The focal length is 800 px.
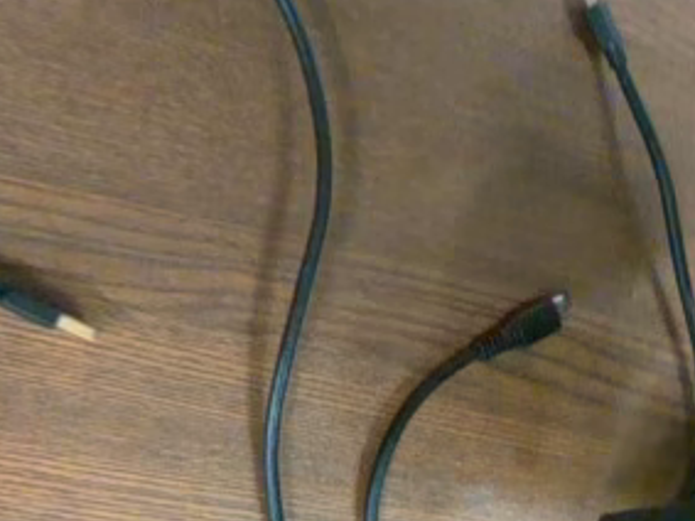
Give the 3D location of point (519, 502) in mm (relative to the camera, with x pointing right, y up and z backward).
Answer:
(71, -101, -331)

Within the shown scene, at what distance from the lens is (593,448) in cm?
34.8

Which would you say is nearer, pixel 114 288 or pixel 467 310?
pixel 114 288

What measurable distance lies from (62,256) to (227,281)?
58 millimetres

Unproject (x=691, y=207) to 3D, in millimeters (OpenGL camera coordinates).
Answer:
(158, 24, -380)

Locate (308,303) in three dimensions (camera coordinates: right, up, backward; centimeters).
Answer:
(-1.5, -1.6, -30.0)

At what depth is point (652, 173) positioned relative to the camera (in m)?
0.372

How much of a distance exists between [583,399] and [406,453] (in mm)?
88

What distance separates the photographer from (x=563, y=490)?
0.340m

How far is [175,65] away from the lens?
28.7 centimetres

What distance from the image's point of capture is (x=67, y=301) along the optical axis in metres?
0.265

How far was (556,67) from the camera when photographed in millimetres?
355

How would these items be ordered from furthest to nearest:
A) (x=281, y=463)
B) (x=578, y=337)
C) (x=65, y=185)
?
(x=578, y=337) → (x=281, y=463) → (x=65, y=185)

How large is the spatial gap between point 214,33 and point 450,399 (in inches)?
6.59

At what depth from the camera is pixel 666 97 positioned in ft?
1.242

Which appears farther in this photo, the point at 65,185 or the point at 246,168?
the point at 246,168

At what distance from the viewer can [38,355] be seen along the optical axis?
0.260 metres

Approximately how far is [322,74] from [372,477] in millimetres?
155

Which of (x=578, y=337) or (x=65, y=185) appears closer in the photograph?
(x=65, y=185)

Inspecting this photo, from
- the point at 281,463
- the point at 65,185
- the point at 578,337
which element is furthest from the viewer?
the point at 578,337

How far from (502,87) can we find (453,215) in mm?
60

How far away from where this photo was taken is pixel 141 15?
283 mm

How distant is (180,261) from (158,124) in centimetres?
4.9
